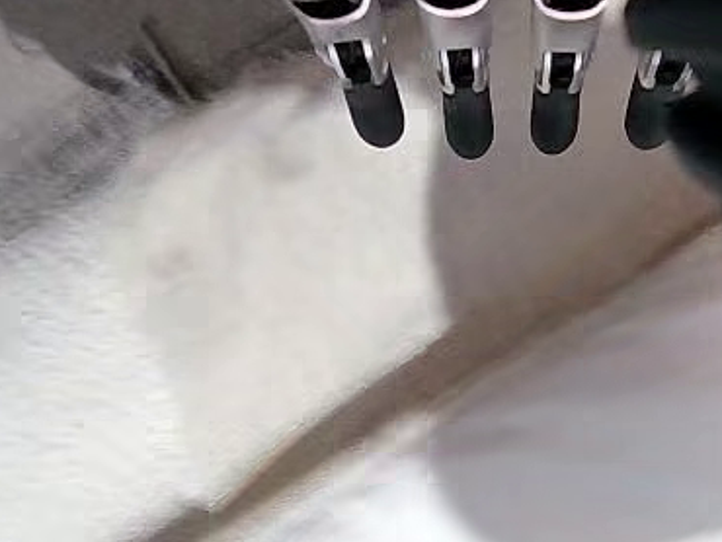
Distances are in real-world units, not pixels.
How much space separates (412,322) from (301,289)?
0.220ft

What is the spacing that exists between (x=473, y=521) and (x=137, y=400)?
0.670 ft

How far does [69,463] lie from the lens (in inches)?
14.29

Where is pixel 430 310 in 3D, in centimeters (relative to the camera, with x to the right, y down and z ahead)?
(3.8, 2.2, 33.7)

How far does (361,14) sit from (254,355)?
0.795 ft

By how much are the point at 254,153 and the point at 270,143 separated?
0.036 ft

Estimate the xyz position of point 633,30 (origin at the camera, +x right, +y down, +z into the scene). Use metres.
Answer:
(0.029, -0.026, 0.064)

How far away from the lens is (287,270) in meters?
0.362

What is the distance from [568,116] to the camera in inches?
7.67

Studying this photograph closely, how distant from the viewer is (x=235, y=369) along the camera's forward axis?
352mm

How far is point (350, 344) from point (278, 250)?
71mm

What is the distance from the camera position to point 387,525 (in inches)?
10.38

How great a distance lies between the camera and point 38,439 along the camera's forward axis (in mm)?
371

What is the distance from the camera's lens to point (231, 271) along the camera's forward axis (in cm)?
37.0

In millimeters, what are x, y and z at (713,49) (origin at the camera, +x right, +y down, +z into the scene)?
(34, -21, 55)

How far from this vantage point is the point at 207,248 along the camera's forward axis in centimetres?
37.8

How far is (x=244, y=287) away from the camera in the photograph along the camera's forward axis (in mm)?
365
